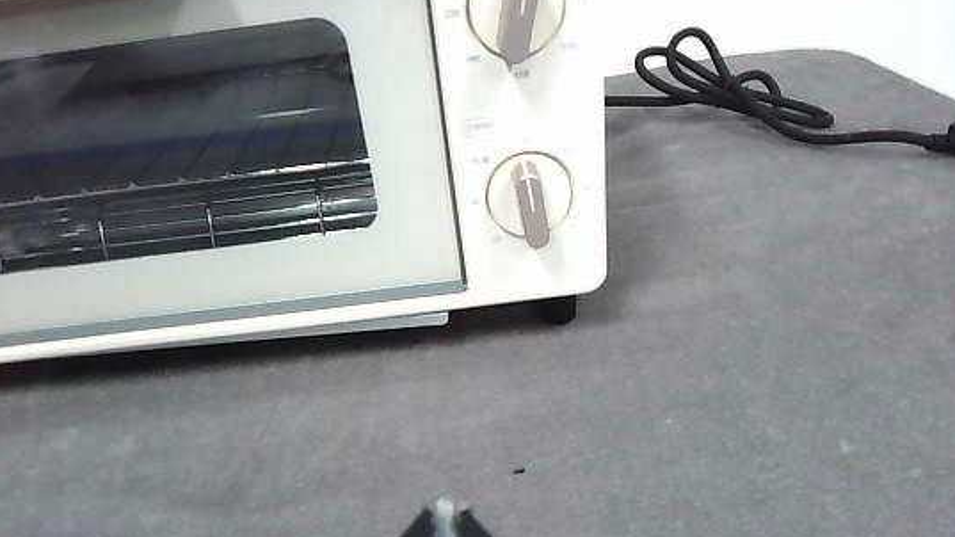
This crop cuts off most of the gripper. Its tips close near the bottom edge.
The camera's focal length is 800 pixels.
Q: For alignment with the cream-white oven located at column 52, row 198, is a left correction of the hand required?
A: yep
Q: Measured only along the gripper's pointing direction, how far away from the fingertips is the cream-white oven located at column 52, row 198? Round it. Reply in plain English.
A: Depth-wise, along the approach, the cream-white oven located at column 52, row 198 lies in front of the fingers by 24 centimeters.
